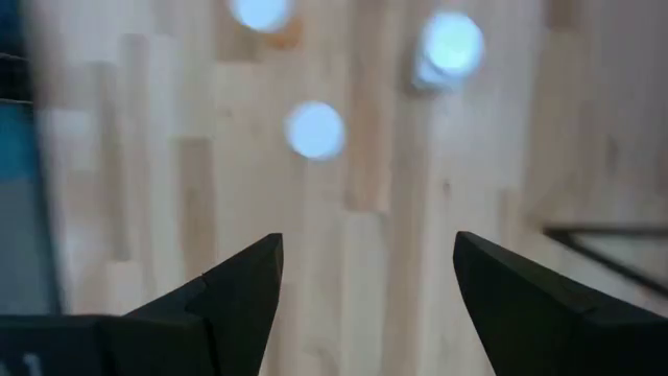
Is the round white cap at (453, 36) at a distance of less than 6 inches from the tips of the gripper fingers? No
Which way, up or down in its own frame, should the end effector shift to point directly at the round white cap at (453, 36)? Up
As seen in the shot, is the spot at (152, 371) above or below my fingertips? Below
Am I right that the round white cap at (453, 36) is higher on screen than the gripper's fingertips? Yes
